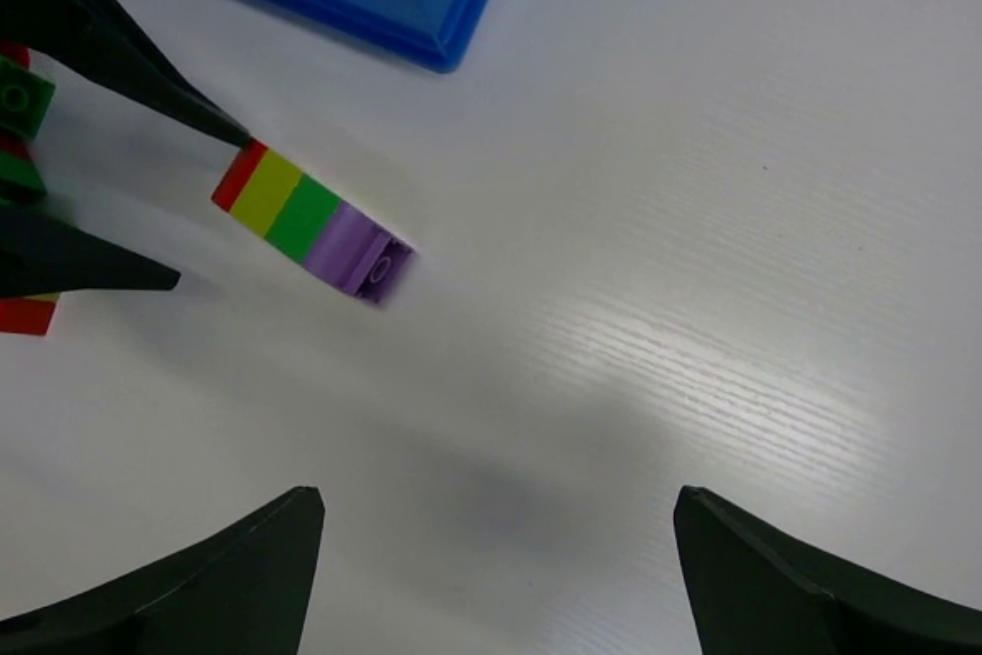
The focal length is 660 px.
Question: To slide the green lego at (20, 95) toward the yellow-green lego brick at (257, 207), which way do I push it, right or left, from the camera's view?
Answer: right

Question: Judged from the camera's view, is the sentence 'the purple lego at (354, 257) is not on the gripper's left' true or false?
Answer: false

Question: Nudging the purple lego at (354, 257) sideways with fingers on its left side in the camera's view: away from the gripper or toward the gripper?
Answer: toward the gripper

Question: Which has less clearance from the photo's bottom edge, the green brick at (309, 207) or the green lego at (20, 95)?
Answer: the green brick

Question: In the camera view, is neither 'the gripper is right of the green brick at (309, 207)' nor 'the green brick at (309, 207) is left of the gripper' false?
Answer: yes

